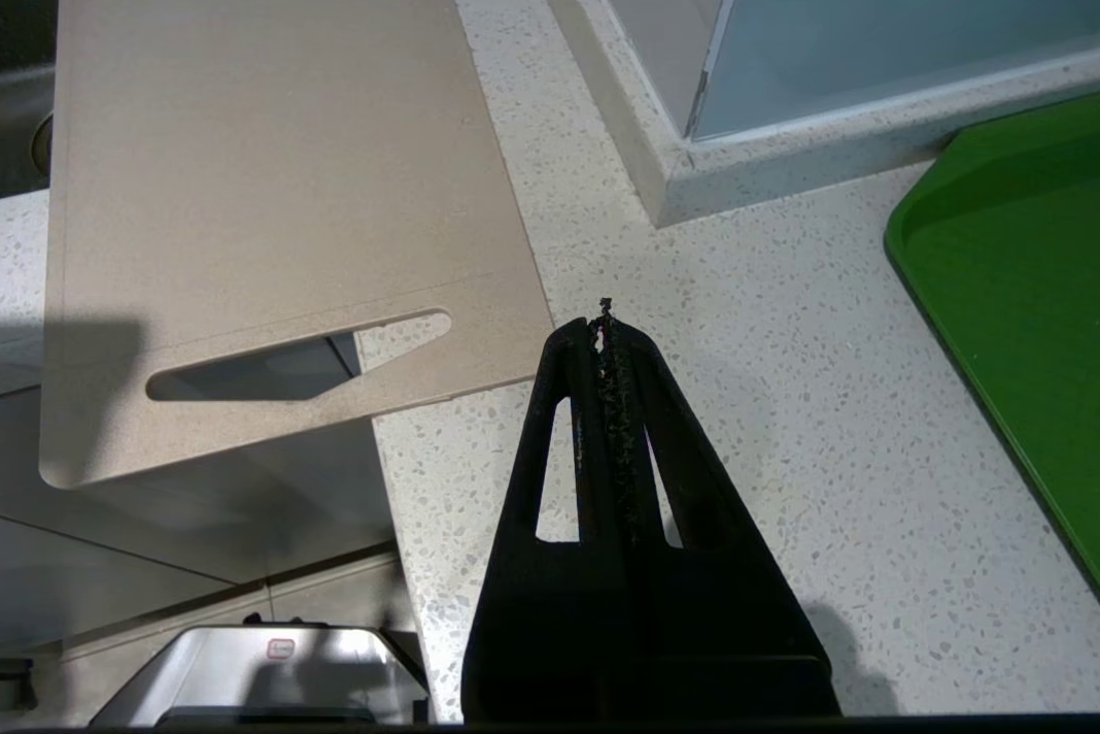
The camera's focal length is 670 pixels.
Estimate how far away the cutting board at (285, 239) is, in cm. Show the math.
Real size ≈ 24.0 cm
Endpoints: (49, 239), (525, 239)
Size in the image = 525 - 49 = 476 px
Distance = focal length * real size / size in the image = 670 * 24.0 / 476 = 33.8 cm
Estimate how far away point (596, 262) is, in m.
0.347
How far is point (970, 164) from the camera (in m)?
0.346
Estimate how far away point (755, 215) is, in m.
0.359
